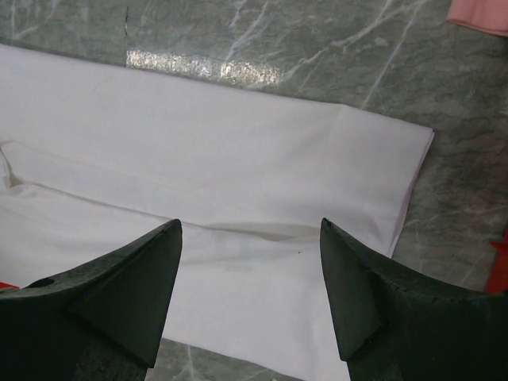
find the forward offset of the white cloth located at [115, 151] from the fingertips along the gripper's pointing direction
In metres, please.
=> 0.121 m
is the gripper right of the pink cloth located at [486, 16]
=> no
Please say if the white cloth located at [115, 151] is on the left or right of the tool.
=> left
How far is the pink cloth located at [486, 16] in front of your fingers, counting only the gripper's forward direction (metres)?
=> 0.130 m
